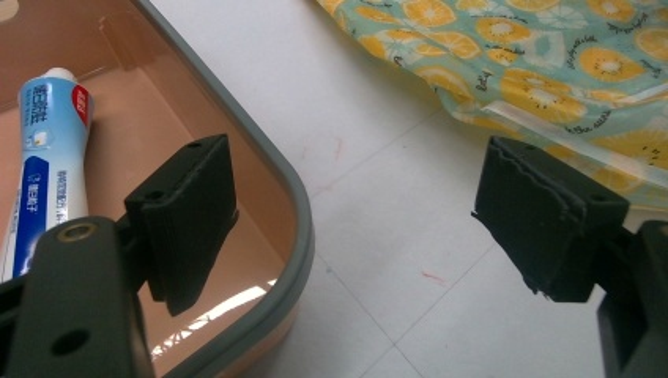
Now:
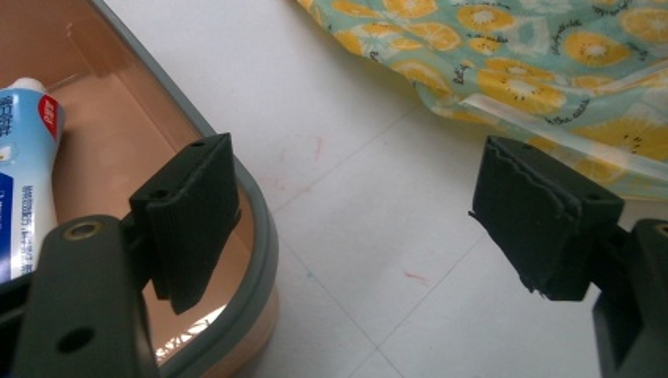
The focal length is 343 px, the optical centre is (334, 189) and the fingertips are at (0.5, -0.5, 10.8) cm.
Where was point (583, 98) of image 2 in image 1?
[603, 109]
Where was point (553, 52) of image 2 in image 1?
[569, 66]
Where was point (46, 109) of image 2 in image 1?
[78, 98]
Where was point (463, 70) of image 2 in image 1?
[487, 77]
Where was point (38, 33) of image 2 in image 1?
[72, 26]
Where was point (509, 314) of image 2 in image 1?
[523, 316]
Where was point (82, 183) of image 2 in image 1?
[109, 172]
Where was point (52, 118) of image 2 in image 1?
[84, 108]
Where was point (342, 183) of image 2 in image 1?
[362, 183]
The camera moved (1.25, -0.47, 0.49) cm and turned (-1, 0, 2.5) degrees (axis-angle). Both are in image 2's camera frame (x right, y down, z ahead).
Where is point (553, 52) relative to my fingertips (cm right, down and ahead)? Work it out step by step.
Match in image 1: (569, 66)
Lens distortion: small
Without the rotation = (569, 66) rotated by (1, 0, -2.5) degrees = (565, 49)
Shift in x = 565 - 553 = 12 px
Pixels from centre = 565 - 334 = 231 px
Depth = (focal length * move right - pixels from centre * move ahead) / shift = (343 * 1.25 - 231 * 0.49) / 12 = (428.75 - 113.19) / 12 = 315.56 / 12 = 26.3 cm
Right of the camera: about 17.0 cm
Down from the camera: about -10.6 cm
From the fingertips = (right, down, depth) - fingertips = (17.0, -10.6, 26.3) - (0.5, -0.5, 10.8) = (16.5, -10.1, 15.5) cm
Between the fingers? no
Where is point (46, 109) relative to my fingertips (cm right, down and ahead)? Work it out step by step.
Match in image 1: (78, 98)
Lens distortion: small
Without the rotation = (78, 98) rotated by (1, 0, -2.5) degrees = (73, 103)
Shift in x = 73 - 46 = 27 px
Pixels from centre = 73 - 334 = -261 px
Depth = (focal length * move right - pixels from centre * move ahead) / shift = (343 * 1.25 - (-261) * 0.49) / 27 = (428.75 - (-127.89)) / 27 = 556.64 / 27 = 20.6 cm
Right of the camera: about -17.5 cm
Down from the camera: about -4.9 cm
From the fingertips = (right, down, depth) - fingertips = (-17.5, -4.9, 20.6) - (0.5, -0.5, 10.8) = (-18.0, -4.4, 9.8) cm
Between the fingers? no
